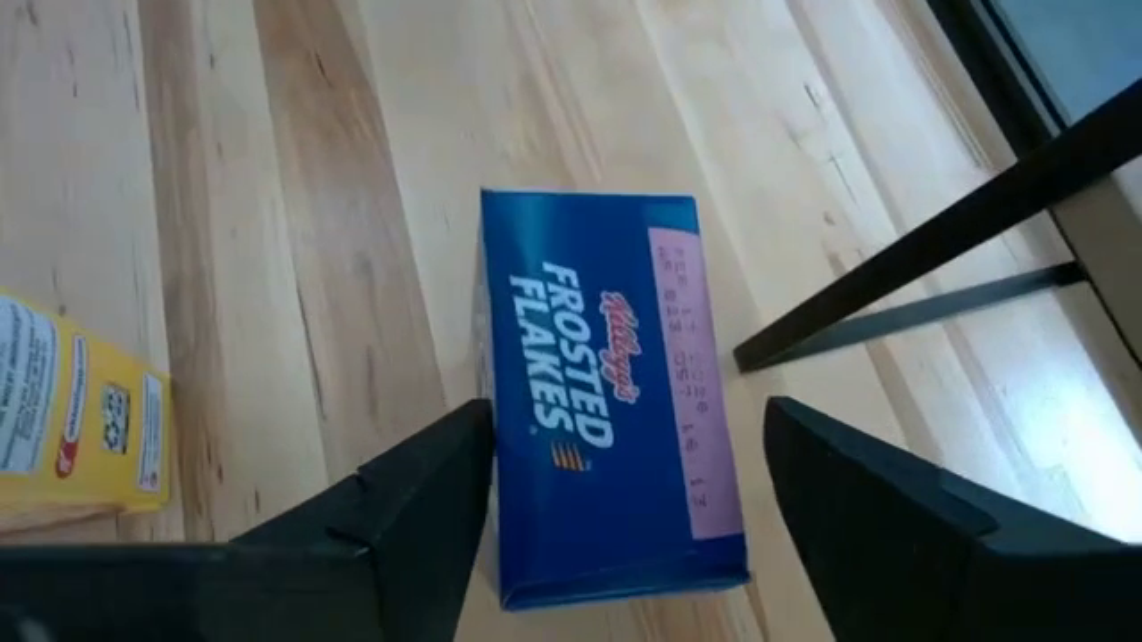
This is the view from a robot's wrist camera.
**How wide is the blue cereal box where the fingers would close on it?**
Looks like 37mm.

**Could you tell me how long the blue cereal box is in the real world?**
I make the blue cereal box about 67mm.

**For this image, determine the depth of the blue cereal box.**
Roughly 88mm from the viewpoint.

